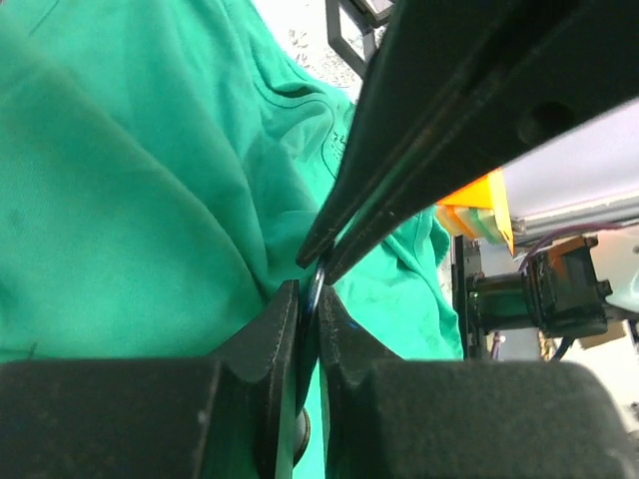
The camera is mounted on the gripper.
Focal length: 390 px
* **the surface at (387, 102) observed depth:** 8.5 cm
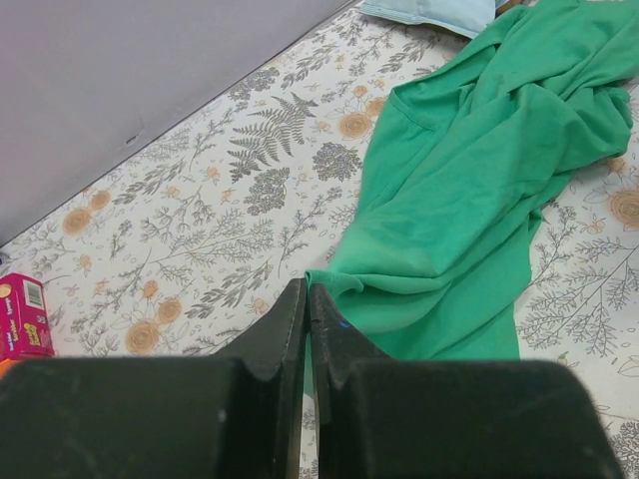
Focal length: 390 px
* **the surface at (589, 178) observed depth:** 41.4 cm
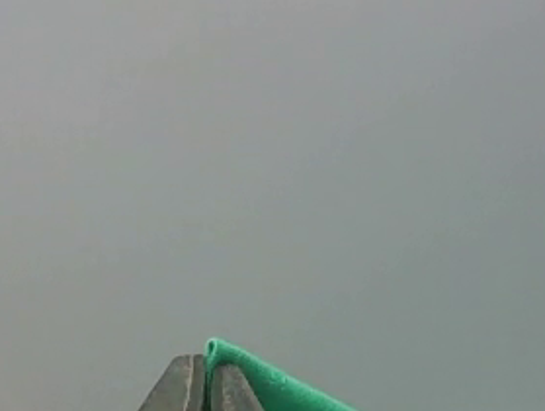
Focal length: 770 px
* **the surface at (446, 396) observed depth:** 73.2 cm
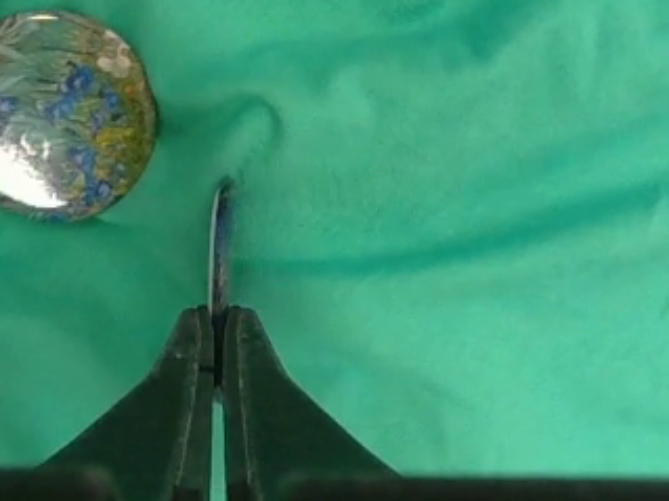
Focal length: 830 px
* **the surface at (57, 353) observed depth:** 17.6 cm
